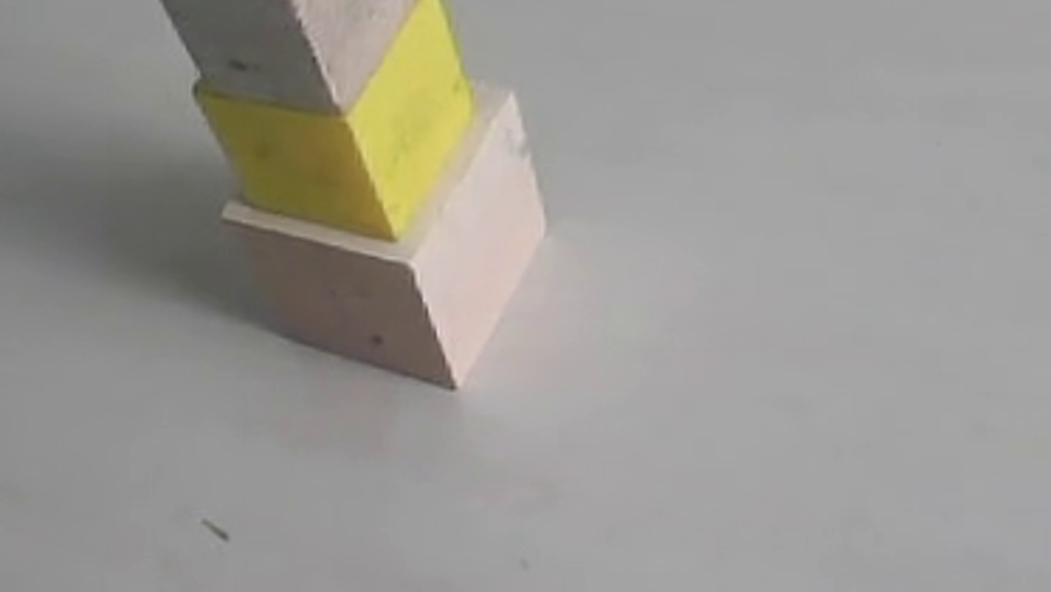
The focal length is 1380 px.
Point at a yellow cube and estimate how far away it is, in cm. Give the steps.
Location: (356, 173)
Edge pixels: (242, 185), (468, 83)
Size in the image = √((468 - 242)² + (185 - 83)²) = 248 px
Actual size ≈ 8.4 cm
Distance = focal length × actual size / size in the image = 1380 × 8.4 / 248 = 46.7 cm
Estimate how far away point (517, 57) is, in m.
0.616
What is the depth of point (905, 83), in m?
0.551
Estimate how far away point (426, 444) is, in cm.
51.3
